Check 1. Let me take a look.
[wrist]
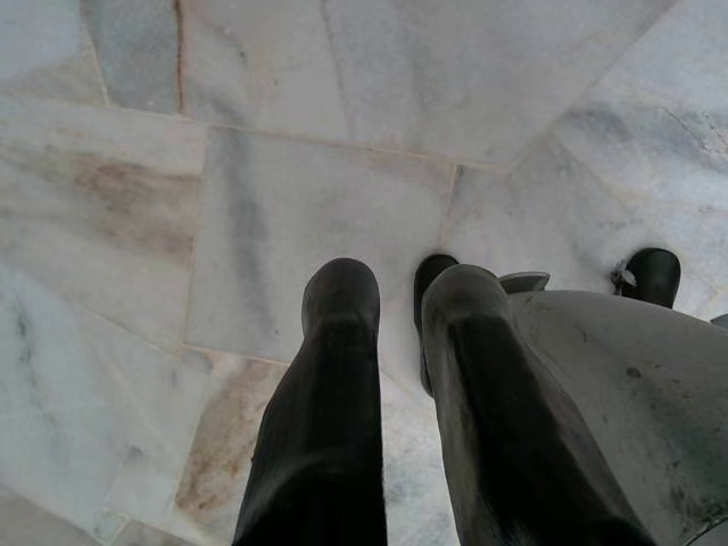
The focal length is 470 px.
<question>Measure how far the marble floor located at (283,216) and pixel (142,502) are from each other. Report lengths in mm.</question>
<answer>494</answer>
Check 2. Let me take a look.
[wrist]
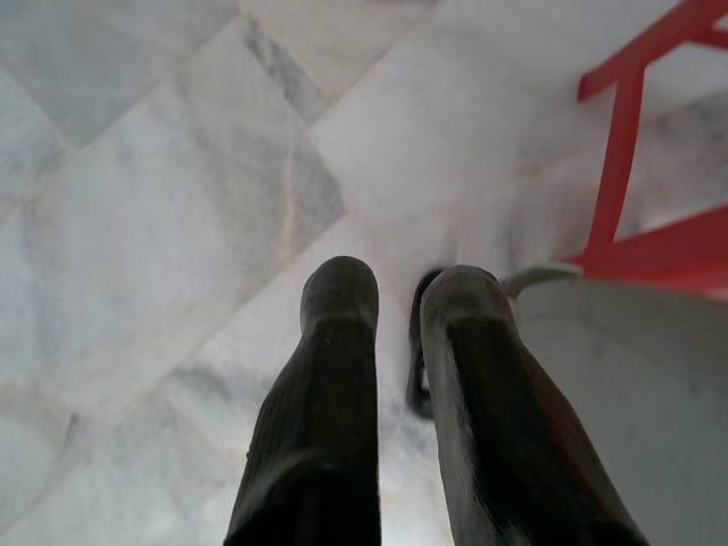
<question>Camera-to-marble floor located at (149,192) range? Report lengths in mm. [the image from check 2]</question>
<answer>654</answer>
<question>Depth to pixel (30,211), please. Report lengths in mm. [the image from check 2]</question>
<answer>662</answer>
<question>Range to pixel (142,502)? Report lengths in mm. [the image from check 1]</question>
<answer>706</answer>
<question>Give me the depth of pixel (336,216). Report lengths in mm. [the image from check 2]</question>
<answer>639</answer>
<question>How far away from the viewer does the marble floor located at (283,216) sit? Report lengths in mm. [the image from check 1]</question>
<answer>637</answer>
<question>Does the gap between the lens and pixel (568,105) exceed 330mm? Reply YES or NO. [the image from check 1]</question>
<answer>YES</answer>
